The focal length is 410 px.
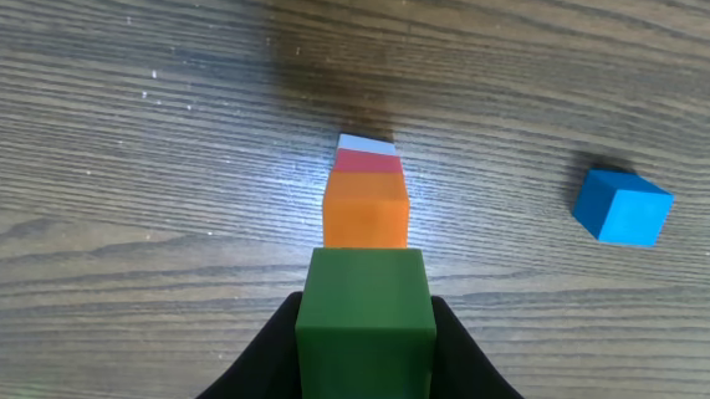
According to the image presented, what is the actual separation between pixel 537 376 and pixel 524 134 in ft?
0.501

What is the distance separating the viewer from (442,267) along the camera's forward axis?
218 mm

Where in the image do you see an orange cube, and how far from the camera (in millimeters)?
(366, 213), 118 millimeters

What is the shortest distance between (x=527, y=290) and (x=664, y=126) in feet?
0.341

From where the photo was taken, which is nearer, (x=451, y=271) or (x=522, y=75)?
(x=522, y=75)

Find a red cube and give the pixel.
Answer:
(368,160)

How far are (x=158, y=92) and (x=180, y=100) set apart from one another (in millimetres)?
10

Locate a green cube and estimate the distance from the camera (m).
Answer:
(366, 327), 0.074 m

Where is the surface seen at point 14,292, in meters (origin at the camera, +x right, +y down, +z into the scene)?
(-0.191, 0.052, 0.230)

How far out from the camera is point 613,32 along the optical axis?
171 mm

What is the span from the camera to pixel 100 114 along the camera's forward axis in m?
0.190

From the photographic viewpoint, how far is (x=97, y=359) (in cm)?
24.8

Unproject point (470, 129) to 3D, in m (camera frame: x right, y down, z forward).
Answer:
(0.054, -0.032, 0.188)

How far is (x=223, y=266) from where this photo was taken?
0.724ft

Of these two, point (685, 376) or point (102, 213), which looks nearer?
point (102, 213)

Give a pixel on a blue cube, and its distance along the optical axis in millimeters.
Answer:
[622,205], 174 millimeters

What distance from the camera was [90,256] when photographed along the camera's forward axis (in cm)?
22.0

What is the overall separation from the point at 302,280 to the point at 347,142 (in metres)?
0.085

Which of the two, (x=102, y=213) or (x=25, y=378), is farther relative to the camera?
(x=25, y=378)

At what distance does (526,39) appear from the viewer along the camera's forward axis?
0.173 m

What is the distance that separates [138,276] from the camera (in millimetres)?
224
